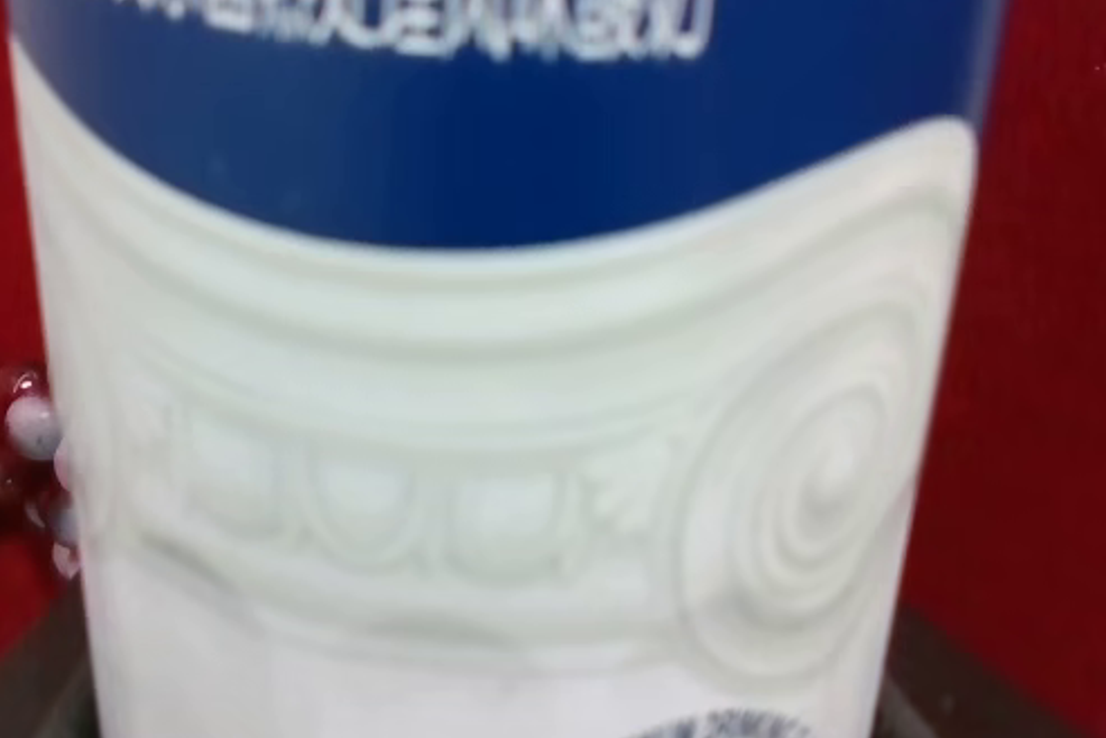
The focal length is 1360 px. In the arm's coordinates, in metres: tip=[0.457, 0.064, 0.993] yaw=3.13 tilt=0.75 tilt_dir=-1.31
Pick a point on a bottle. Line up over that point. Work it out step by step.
Bottle: pixel (360, 198)
Spot straight below the gripper: (677, 680)
Error right in the picture ≈ 0.011 m (measured in the arm's xy plane; from this camera angle, the point appears left of the landing spot)
Error up in the picture ≈ 0.014 m
Picture right, in the arm's axes = (cos(yaw), sin(yaw)) = (cos(3.13), sin(3.13)) = (-1.000, 0.012)
Picture up, in the arm's axes = (-sin(yaw), cos(yaw)) = (-0.012, -1.000)
Move = error right × picture right + error up × picture up = 0.011 × (-1.000, 0.012) + 0.014 × (-0.012, -1.000) = (-0.011, -0.014) m
Target = tip + move = (0.457, 0.064) + (-0.011, -0.014) = (0.446, 0.050) m
Distance to move = √((-0.011)² + (-0.014)²) = 0.018 m
Lined up before moving (within 0.02 m)? 0.018 < 0.02, so yes
